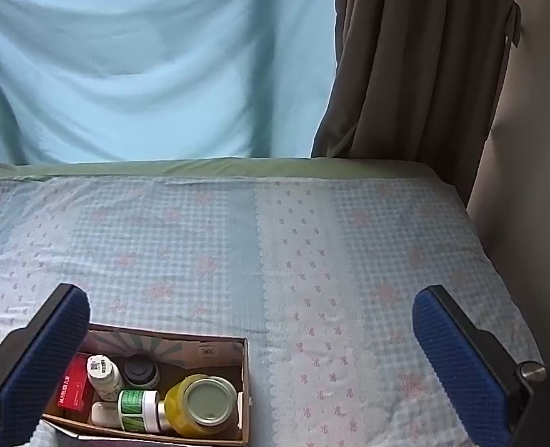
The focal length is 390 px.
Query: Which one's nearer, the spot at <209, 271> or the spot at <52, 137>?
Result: the spot at <209, 271>
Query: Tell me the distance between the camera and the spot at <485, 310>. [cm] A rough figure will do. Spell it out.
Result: sixty-seven centimetres
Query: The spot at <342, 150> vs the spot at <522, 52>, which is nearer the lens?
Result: the spot at <522, 52>
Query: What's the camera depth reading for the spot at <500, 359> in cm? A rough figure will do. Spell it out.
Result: eight centimetres
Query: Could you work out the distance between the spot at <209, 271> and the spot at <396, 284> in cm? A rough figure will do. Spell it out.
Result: thirty-seven centimetres
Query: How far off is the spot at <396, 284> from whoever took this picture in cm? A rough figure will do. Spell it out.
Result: seventy-three centimetres
